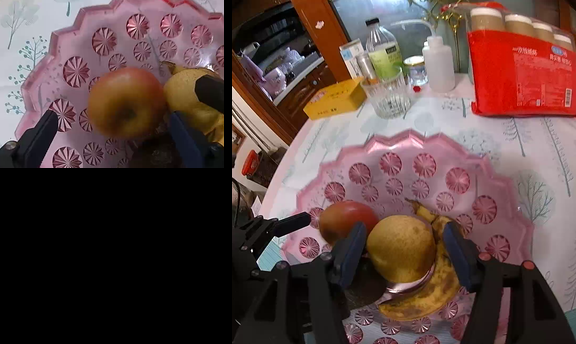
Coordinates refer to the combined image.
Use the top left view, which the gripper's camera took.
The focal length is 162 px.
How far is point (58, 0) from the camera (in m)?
0.246
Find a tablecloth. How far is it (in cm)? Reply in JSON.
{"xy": [7, 22], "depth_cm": 22.4}
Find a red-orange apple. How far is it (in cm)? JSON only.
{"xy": [126, 101], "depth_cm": 11.9}
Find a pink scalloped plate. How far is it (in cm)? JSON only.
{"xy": [71, 38], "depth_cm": 14.5}
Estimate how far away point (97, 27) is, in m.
0.160
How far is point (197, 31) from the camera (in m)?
0.180
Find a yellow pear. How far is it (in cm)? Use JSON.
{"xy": [188, 91], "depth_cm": 12.2}
